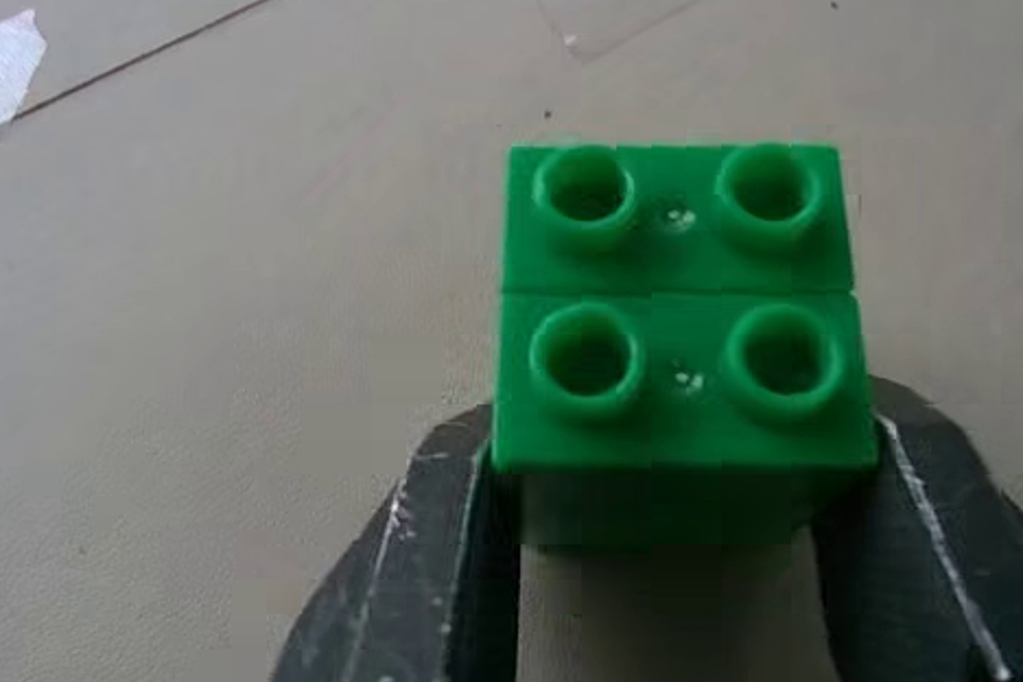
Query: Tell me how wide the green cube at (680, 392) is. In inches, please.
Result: Just about 1.3 inches.
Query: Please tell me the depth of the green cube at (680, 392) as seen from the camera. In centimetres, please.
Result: Depth: 7.7 centimetres.
